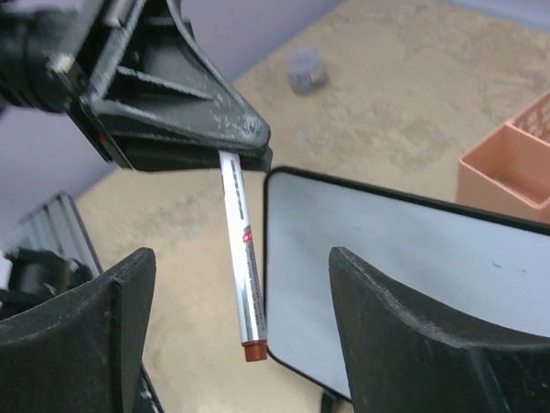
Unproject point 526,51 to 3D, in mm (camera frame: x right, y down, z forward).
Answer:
(345, -212, 572)

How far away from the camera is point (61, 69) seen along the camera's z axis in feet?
0.55

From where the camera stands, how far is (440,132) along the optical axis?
0.54 metres

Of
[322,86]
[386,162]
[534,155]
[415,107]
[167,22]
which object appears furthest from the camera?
[322,86]

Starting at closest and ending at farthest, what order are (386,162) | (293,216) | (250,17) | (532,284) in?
(532,284) → (293,216) → (386,162) → (250,17)

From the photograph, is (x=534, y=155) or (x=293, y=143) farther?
(x=293, y=143)

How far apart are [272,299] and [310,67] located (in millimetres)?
391

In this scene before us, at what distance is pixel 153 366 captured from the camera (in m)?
0.47

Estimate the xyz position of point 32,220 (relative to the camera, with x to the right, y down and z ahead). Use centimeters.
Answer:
(-44.2, 2.5, 68.9)

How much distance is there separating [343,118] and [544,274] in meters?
0.41

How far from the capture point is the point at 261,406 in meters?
0.41

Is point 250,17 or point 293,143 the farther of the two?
point 250,17

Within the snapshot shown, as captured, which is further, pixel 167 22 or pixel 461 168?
pixel 461 168

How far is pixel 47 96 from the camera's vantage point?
0.21 metres

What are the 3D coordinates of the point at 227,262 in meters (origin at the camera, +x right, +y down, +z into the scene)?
(-0.063, 0.073, 0.520)

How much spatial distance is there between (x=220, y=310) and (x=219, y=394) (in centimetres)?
9.6

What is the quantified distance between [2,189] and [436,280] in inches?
26.82

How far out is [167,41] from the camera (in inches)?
8.20

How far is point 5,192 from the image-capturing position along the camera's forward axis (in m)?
0.65

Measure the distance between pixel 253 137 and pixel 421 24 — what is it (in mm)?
610

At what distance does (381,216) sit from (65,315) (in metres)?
0.24

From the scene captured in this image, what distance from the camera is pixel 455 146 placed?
0.52 m

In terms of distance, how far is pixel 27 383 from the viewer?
0.197ft
